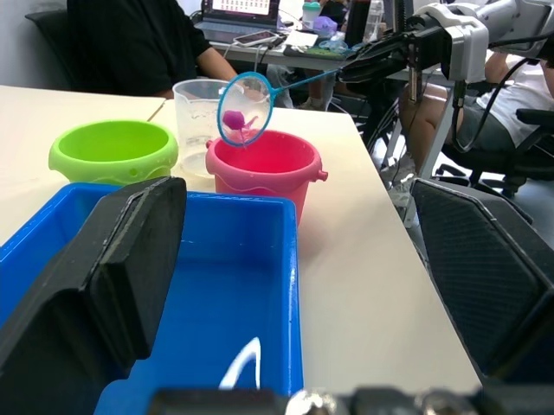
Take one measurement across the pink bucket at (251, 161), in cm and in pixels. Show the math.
Actual size: about 10.6 cm
Edge pixels: (207, 145), (308, 183)
Size in pixels = sqrt((308 - 207)^2 + (183 - 145)^2) = 108 px
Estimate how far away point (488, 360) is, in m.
0.067
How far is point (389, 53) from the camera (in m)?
0.331
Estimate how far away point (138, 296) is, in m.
0.063
